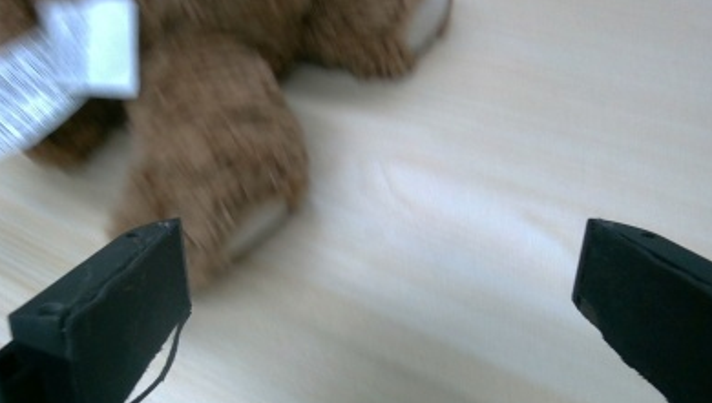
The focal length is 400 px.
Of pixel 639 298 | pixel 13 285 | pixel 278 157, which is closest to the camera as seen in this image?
pixel 639 298

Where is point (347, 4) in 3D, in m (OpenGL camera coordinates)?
(-0.004, 0.102, -0.205)

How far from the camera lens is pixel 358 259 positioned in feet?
0.61

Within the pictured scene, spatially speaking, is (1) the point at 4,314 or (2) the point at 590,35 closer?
(1) the point at 4,314

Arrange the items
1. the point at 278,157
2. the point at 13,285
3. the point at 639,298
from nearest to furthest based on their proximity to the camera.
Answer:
the point at 639,298 → the point at 278,157 → the point at 13,285

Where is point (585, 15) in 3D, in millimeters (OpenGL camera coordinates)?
(146, 119, -257)

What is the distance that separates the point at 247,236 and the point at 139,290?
0.333 ft

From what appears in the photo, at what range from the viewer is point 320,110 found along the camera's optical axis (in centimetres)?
23.0

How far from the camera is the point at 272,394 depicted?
159mm

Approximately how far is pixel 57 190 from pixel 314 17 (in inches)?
6.68

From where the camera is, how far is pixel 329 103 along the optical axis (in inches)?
9.14

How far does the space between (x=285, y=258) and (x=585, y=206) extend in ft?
0.48

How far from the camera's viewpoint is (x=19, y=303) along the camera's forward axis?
182mm

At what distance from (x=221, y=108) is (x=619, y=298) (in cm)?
14.5

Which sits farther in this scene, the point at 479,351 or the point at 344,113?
the point at 344,113

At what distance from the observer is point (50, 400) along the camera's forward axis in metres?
0.05

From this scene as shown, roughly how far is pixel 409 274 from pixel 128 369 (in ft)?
0.44

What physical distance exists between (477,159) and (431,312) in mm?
85

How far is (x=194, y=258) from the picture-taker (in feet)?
0.50

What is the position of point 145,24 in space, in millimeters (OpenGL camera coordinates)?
(-87, 73, -160)

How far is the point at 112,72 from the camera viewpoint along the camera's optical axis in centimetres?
15.7

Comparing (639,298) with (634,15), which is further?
(634,15)

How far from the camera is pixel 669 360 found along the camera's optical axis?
6.8 centimetres
